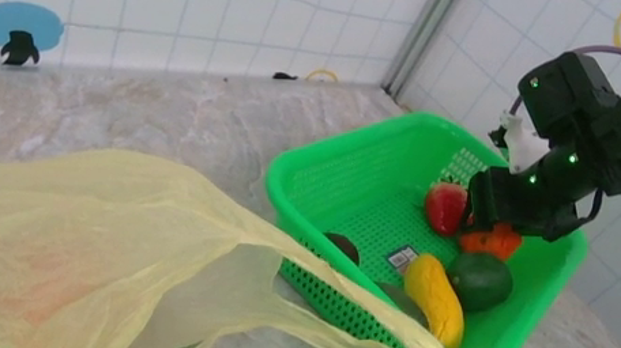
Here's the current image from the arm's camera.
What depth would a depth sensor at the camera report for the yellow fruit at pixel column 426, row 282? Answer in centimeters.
53.5 cm.
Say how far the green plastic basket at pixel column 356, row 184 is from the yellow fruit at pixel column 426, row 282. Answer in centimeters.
15.3 cm.
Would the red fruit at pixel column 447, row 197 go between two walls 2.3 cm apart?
No.
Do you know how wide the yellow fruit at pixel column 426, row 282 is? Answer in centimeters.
3.6 cm.
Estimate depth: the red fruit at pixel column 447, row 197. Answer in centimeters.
66.3 cm.
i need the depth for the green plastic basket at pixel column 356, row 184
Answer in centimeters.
62.7 cm.
